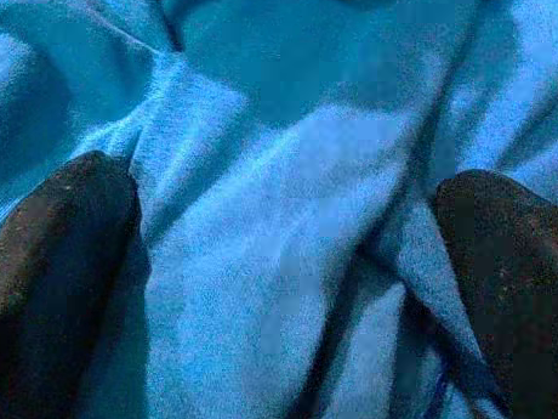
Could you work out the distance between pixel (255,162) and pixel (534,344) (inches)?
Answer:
2.1
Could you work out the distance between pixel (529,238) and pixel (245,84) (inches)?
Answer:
2.3
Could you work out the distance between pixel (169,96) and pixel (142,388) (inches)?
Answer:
2.2
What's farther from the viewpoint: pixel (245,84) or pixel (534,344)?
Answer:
pixel (245,84)
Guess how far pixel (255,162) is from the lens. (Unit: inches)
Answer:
3.8
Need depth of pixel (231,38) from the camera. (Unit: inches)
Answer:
4.2
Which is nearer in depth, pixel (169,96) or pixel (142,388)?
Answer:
pixel (142,388)
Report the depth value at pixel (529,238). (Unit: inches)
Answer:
3.0
